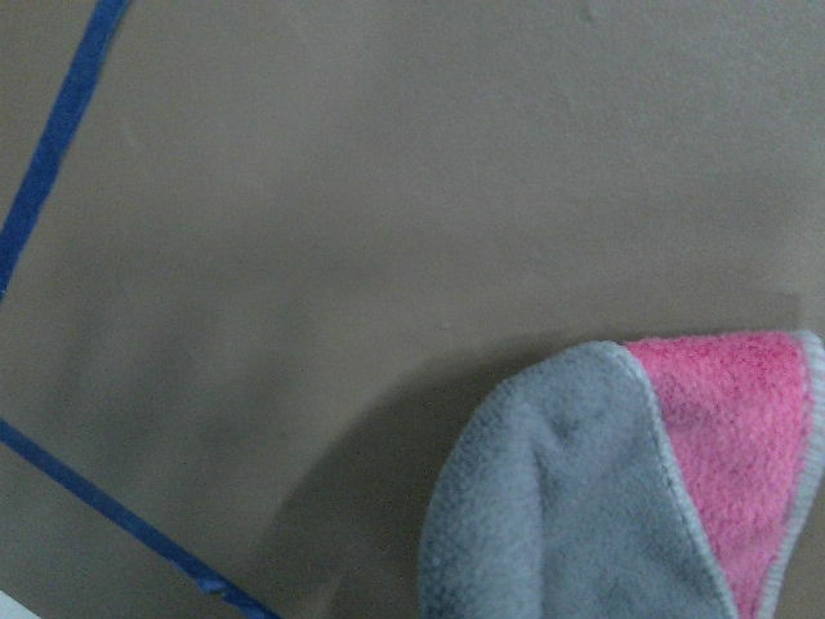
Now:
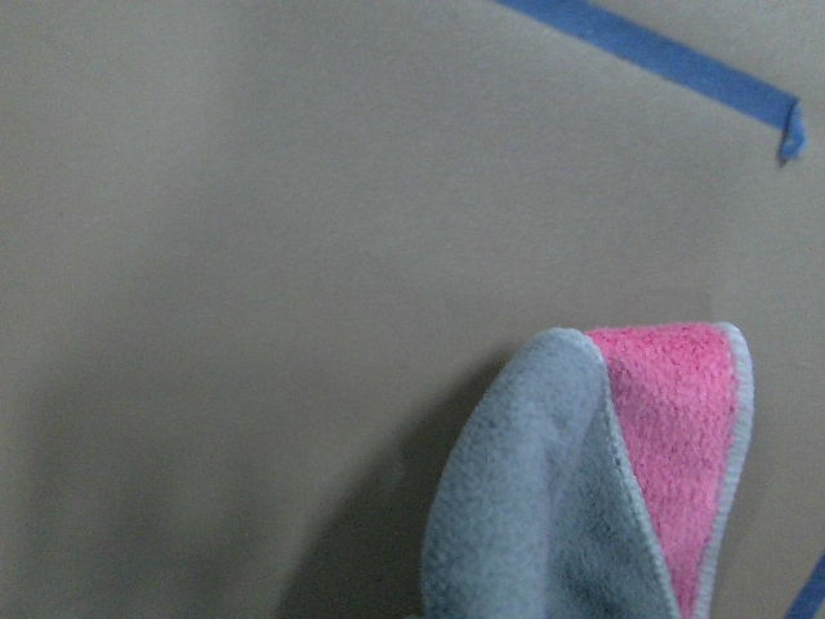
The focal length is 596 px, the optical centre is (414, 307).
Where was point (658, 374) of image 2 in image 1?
moved
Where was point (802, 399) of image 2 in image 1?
out of view
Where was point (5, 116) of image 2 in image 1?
out of view
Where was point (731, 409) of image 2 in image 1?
moved
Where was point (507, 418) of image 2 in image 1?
moved
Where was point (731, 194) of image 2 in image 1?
out of view
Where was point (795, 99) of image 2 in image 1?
out of view
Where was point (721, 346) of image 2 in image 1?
moved
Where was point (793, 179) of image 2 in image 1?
out of view
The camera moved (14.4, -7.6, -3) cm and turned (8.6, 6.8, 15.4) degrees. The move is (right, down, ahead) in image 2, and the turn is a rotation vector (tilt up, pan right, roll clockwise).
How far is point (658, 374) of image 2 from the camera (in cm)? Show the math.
Match in image 1: it moved, so can't triangulate
Depth by eye: about 16.5 cm
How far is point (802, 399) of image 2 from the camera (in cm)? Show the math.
Match in image 1: out of view, so can't triangulate
Depth by eye: about 19.0 cm
